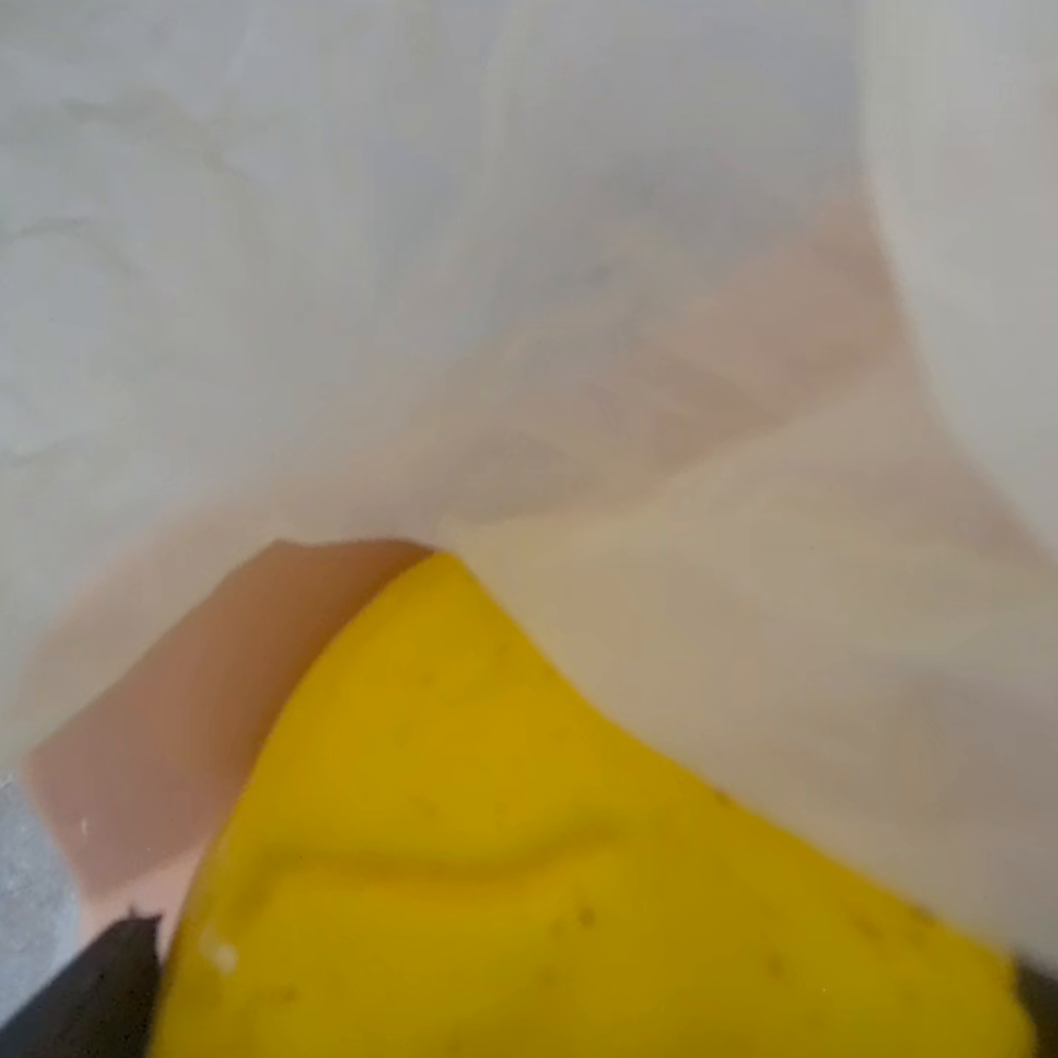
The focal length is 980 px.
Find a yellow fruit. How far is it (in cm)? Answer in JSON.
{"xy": [554, 1055], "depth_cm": 6.8}
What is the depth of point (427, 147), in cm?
14.7
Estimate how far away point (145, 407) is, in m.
0.158
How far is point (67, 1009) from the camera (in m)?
0.080
